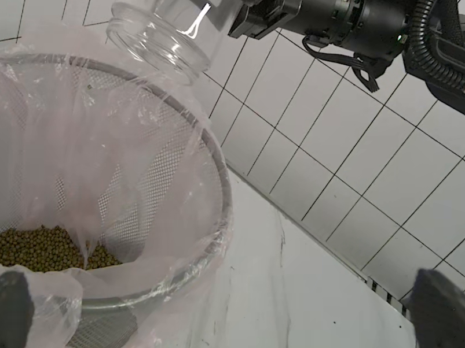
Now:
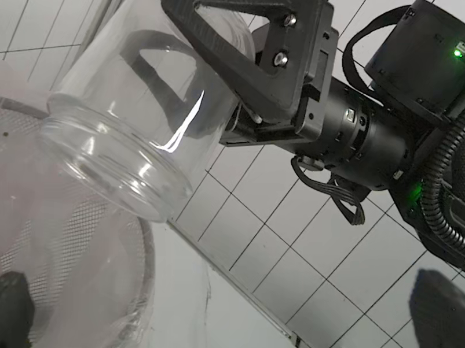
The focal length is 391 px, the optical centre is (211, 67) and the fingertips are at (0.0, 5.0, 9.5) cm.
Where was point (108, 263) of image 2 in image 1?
[190, 196]
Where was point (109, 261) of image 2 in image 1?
[191, 194]
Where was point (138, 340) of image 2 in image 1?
[222, 255]
